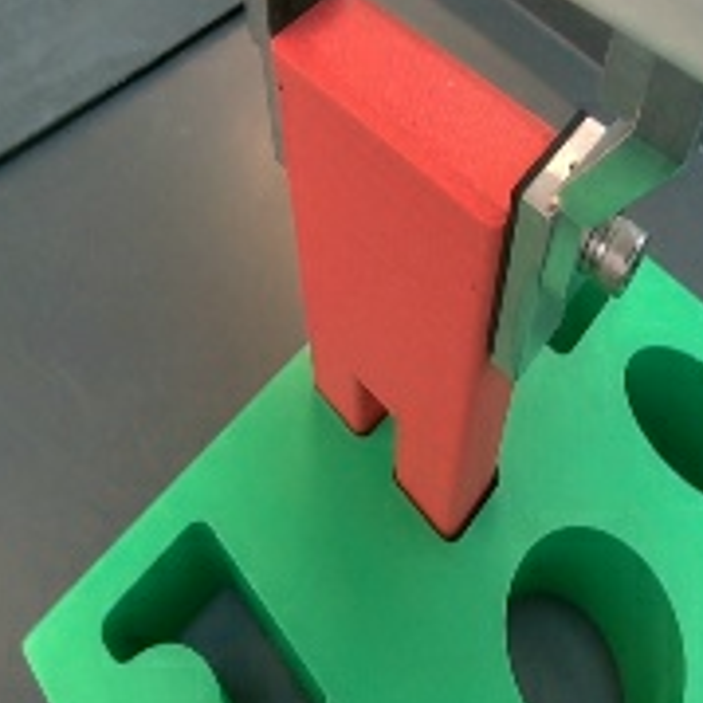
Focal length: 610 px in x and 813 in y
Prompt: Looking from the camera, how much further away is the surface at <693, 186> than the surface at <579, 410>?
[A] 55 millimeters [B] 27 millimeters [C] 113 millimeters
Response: C

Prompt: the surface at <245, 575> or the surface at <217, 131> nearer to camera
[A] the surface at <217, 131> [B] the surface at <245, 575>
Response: B

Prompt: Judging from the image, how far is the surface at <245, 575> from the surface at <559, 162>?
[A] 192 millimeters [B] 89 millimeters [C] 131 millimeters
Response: C

